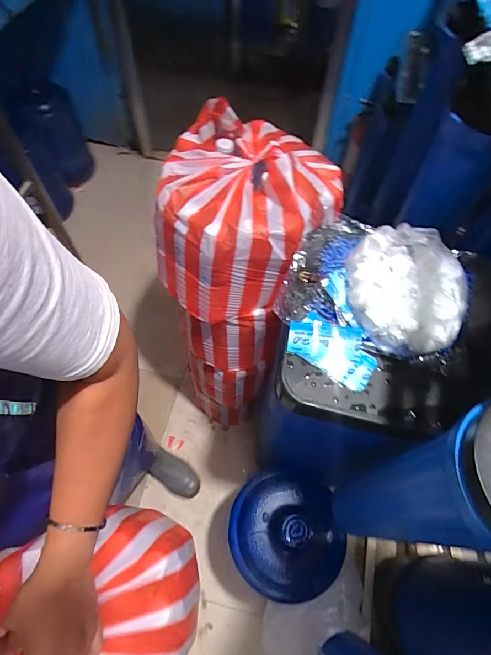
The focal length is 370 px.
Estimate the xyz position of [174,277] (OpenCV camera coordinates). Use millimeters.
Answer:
(-140, -98, 721)

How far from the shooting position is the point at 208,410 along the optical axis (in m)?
1.204

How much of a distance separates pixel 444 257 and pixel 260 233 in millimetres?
265

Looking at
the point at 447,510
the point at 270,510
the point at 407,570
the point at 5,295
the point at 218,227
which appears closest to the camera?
the point at 5,295

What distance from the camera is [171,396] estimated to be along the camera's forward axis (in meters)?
1.318

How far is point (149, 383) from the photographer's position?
1.333 metres

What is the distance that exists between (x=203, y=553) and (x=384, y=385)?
0.878 meters

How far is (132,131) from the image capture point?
1.952 m

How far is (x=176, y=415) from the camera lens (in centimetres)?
128.3

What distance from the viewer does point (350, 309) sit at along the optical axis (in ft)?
1.688

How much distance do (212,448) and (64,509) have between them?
0.938 meters

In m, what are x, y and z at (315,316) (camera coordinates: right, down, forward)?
(0.102, -0.016, 0.531)

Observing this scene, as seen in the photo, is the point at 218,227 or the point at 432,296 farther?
the point at 218,227

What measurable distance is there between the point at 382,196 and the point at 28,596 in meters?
1.119

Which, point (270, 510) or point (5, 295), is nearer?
point (5, 295)

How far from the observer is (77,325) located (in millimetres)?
266

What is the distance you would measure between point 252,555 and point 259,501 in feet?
0.338

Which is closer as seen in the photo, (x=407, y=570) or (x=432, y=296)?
(x=432, y=296)

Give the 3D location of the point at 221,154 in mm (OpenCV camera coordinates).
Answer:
(-44, -317, 671)

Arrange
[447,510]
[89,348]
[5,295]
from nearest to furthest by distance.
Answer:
[5,295], [89,348], [447,510]

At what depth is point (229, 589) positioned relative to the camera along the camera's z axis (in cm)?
104.1

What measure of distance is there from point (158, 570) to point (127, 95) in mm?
2046

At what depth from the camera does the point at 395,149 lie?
92.5 centimetres
